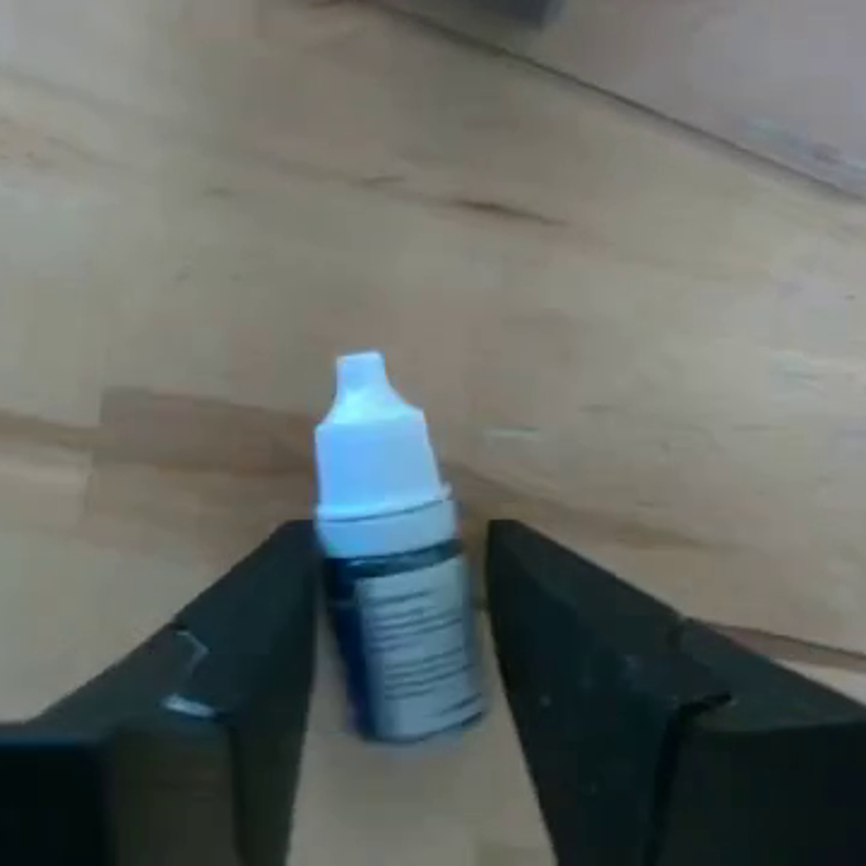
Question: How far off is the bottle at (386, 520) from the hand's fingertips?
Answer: 2.0 centimetres

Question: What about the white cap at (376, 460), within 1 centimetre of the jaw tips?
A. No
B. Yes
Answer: A

